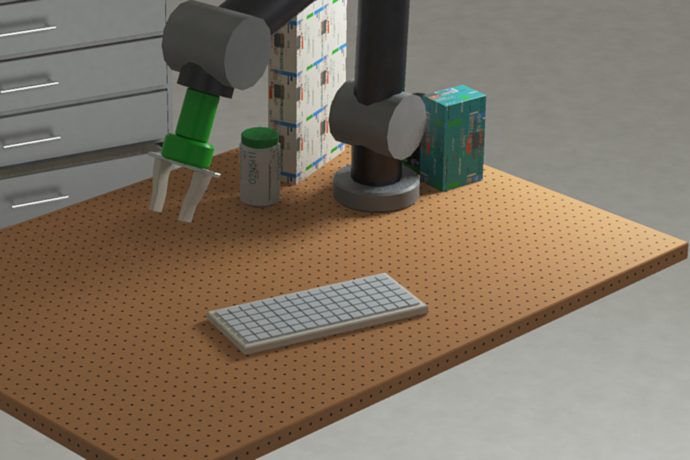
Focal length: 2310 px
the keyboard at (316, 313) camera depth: 3.39 meters
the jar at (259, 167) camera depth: 3.74 meters
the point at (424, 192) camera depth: 3.85 meters
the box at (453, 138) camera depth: 3.82 meters
